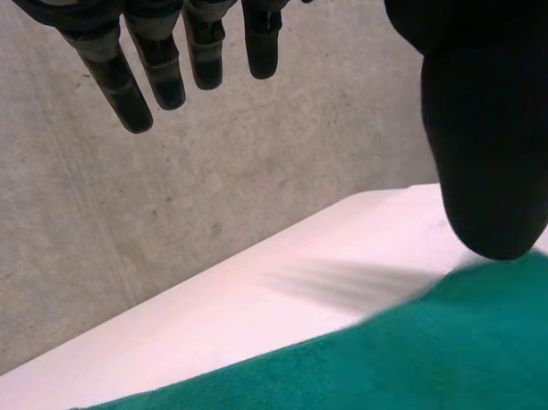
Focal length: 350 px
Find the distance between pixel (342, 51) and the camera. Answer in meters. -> I'd estimate 0.990 m.
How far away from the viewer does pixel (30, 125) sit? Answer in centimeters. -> Somewhere near 57.7 cm.
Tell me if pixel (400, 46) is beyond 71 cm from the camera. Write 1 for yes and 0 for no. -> 1
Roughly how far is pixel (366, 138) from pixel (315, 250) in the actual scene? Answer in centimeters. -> approx 53.6 cm
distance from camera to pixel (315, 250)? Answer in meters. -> 0.629 m, roughly.
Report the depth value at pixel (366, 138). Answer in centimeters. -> Approximately 103.9 cm.
